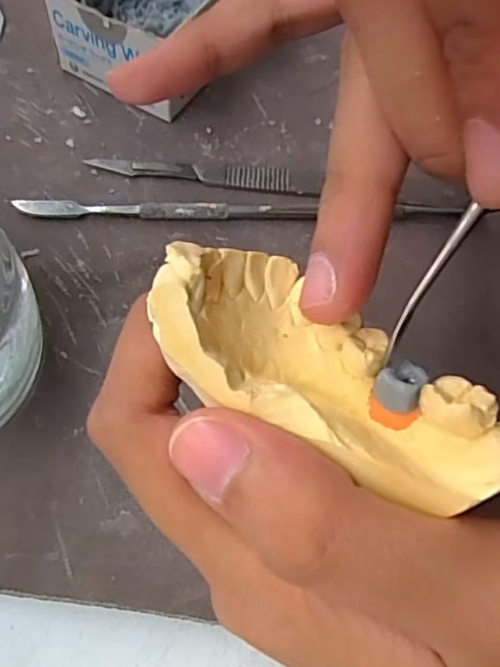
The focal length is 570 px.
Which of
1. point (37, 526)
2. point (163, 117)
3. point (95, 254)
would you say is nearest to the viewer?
point (37, 526)

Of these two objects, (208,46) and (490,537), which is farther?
(208,46)

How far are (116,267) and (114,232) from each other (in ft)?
0.046

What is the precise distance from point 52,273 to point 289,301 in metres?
0.109

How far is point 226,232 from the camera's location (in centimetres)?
20.1

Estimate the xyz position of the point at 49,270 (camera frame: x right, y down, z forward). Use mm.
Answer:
(-68, -21, 186)

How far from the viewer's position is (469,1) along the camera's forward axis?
0.073 metres

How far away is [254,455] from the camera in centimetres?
9.0

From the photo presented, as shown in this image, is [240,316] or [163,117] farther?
[163,117]

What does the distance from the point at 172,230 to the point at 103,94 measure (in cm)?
7.0

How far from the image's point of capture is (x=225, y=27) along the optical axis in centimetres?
11.8

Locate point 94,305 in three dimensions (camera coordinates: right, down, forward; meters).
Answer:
(-0.051, -0.009, 0.183)

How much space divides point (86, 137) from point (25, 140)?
2.3cm

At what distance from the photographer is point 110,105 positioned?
8.70 inches

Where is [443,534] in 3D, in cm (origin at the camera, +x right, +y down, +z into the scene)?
(2.9, 3.0, 8.8)

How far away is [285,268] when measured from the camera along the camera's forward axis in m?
0.106

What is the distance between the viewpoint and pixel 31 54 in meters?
0.228

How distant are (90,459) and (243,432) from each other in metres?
0.085

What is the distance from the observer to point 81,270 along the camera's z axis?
188 mm

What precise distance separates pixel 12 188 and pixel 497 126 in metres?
0.171

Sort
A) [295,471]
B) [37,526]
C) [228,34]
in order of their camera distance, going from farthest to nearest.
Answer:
[37,526]
[228,34]
[295,471]

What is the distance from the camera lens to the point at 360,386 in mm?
102

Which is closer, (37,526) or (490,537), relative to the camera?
(490,537)
